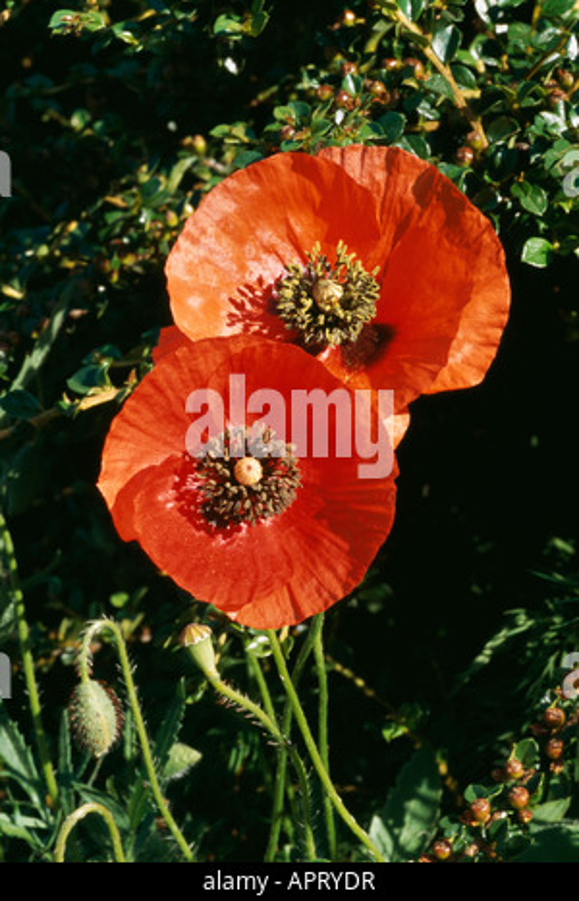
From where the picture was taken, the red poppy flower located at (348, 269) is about 31.8 centimetres away.
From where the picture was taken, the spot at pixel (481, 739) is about 37.7 centimetres away.
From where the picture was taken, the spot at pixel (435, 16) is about 33.8 centimetres away.
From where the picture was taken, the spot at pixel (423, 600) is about 40.7 centimetres away.
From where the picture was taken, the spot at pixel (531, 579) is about 39.3 centimetres away.
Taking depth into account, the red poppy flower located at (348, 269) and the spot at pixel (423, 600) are 12.4 centimetres apart.
